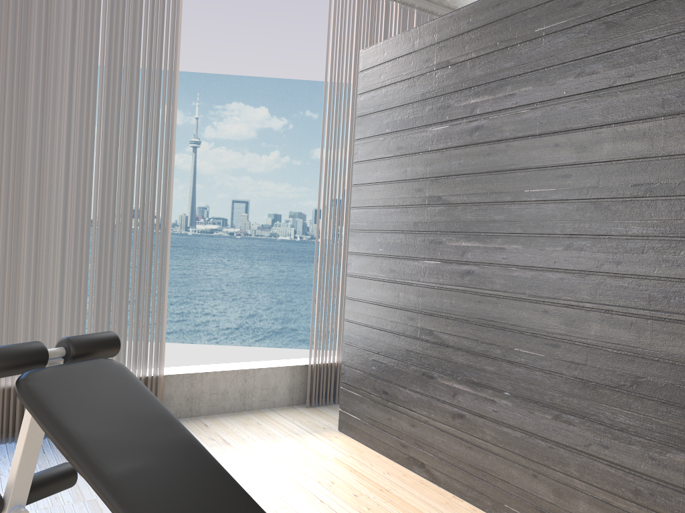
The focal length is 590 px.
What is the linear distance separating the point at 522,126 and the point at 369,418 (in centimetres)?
167

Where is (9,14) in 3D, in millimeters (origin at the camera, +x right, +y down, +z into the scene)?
(-1566, -1139, 2786)

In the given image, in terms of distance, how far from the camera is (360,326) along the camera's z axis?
3210mm

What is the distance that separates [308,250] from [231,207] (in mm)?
4804

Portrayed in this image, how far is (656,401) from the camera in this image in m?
1.85

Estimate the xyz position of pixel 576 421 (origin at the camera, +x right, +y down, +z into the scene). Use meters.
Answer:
(0.82, 0.58, 2.08)

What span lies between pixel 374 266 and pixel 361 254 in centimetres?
15

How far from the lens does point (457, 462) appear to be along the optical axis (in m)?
2.56

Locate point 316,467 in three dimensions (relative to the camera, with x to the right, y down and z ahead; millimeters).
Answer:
(-122, 996, 2799)

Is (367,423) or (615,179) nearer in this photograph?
(615,179)

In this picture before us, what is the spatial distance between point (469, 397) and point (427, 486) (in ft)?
1.57

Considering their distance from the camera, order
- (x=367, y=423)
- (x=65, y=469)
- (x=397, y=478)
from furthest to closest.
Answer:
(x=367, y=423)
(x=397, y=478)
(x=65, y=469)

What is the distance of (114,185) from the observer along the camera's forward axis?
3.09m

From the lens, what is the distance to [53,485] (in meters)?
1.84

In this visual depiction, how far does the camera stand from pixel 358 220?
3.26m

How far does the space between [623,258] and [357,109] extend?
179 centimetres

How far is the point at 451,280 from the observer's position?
263 cm

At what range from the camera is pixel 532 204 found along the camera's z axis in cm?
227

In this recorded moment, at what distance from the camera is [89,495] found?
93.2 inches

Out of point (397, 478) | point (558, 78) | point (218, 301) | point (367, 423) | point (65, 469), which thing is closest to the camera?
point (65, 469)

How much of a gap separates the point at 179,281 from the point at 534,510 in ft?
103

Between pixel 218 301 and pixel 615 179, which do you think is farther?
pixel 218 301
